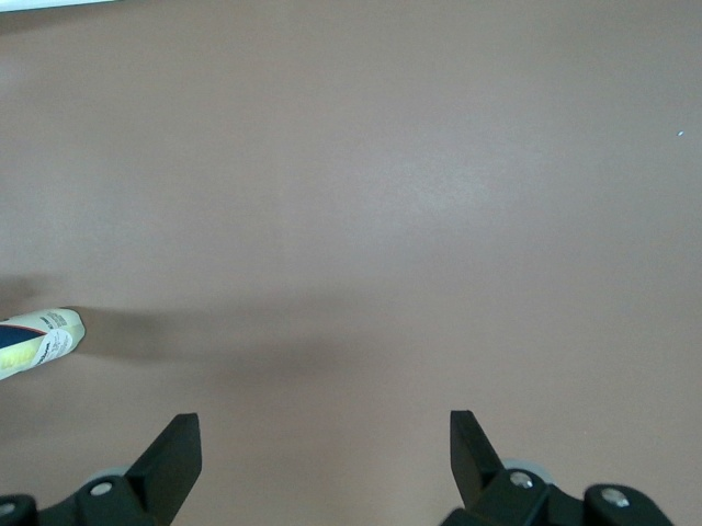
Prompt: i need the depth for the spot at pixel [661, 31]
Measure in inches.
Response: 23.1 inches.

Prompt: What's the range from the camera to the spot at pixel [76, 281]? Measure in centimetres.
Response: 64.5 centimetres.

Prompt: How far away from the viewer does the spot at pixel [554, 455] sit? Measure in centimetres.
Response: 64.2 centimetres.

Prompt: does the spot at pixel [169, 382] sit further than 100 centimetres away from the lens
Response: No.

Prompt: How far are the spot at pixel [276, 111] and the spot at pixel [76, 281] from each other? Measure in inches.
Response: 15.8 inches.

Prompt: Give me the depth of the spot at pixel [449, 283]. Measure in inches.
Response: 24.7 inches.

